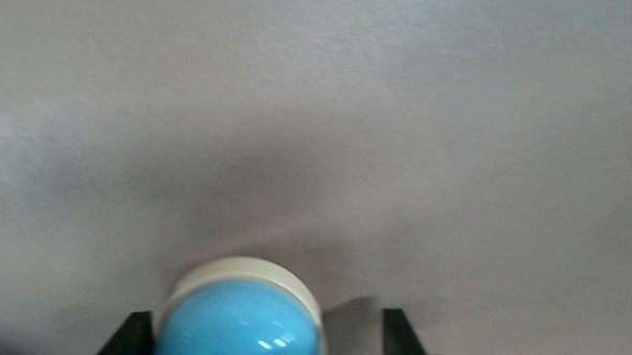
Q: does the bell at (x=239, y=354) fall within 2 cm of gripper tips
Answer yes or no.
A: no
